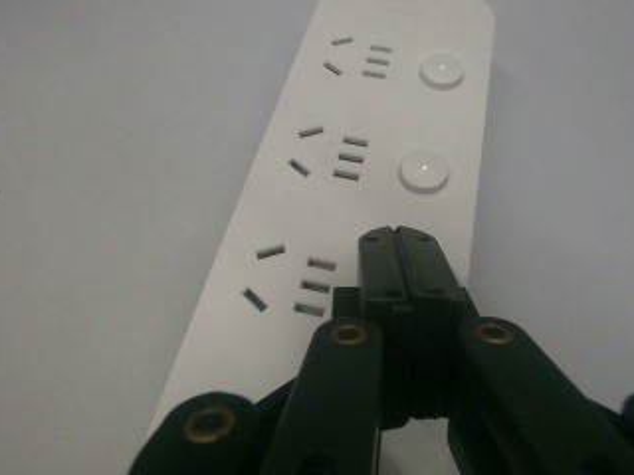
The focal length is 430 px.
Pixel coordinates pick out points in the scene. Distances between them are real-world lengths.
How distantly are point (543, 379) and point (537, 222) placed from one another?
110 mm

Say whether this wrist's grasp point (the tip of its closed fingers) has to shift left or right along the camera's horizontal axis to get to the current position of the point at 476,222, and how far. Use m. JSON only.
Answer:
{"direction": "right", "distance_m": 0.042}

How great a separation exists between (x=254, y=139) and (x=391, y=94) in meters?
0.059

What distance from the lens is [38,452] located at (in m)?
0.126

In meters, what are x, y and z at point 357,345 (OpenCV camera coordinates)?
(0.007, 0.017, 0.068)

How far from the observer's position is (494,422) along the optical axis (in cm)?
5.6

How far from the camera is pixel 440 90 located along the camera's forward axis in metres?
0.143

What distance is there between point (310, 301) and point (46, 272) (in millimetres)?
98

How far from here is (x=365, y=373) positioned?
0.202 feet

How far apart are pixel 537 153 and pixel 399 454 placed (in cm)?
13.8

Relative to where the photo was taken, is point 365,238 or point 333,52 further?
point 333,52

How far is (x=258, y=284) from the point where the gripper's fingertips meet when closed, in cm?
3.2

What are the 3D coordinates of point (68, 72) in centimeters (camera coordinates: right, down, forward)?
(-10.8, -7.2, 19.5)

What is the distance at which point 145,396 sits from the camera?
0.132 metres

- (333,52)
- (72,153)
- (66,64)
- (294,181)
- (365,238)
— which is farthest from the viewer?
(66,64)

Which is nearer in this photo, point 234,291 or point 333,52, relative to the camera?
point 234,291

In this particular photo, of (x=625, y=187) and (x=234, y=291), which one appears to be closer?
(x=234, y=291)

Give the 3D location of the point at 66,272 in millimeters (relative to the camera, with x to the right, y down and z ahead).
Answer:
(-84, 12, 151)

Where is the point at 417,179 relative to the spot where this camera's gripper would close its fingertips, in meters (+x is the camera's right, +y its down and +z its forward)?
(0.013, -0.024, 0.013)

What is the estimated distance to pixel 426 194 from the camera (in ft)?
0.409

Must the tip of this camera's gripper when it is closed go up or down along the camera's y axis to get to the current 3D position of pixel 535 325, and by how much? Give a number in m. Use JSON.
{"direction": "down", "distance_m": 0.022}

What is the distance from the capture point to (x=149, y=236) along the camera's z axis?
0.513ft

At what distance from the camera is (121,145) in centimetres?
17.5

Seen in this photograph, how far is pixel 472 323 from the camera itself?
7.1 centimetres

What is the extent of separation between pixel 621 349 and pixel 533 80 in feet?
0.392

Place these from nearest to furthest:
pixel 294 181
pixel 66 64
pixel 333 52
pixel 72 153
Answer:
pixel 294 181
pixel 333 52
pixel 72 153
pixel 66 64

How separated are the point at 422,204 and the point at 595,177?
88 mm
